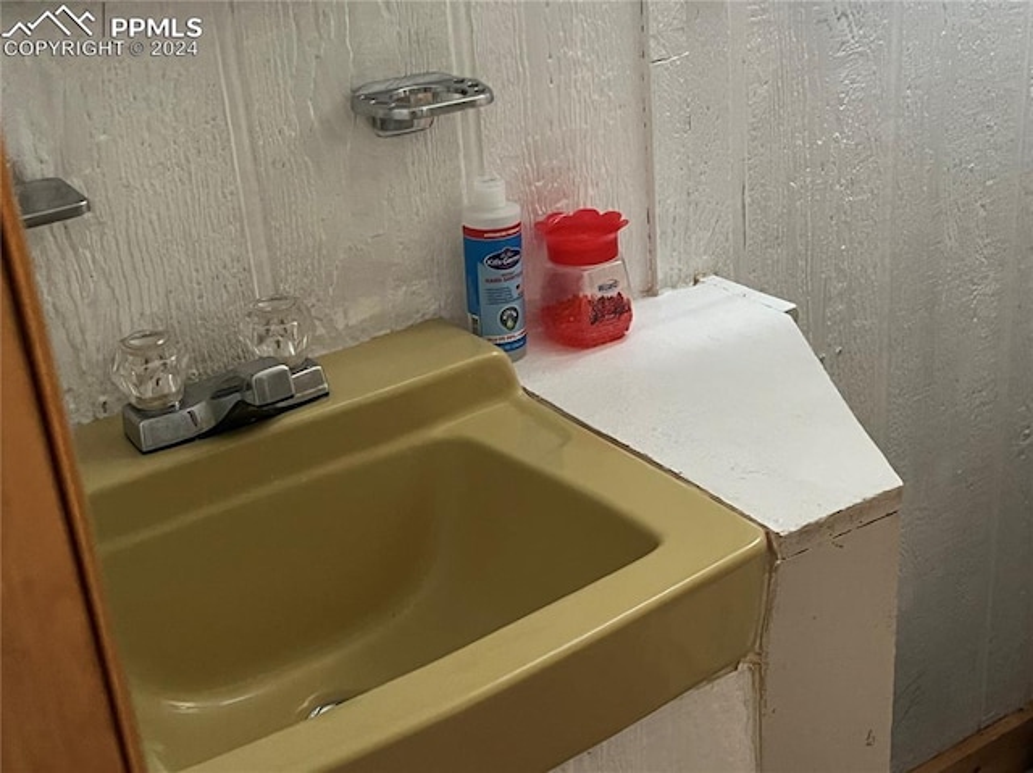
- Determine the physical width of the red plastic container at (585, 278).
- The width of the red plastic container at (585, 278) is 0.08 m.
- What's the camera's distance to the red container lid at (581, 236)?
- The red container lid at (581, 236) sits 2.02 m from the camera.
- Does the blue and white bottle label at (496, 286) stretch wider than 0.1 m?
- no
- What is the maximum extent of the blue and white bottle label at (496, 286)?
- The estimate for the length of the blue and white bottle label at (496, 286) is 0.12 m.
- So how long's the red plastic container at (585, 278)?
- The true length of the red plastic container at (585, 278), not its pixel size, is 0.14 m.
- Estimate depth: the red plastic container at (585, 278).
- From the lens, the red plastic container at (585, 278) is about 2.01 m away.
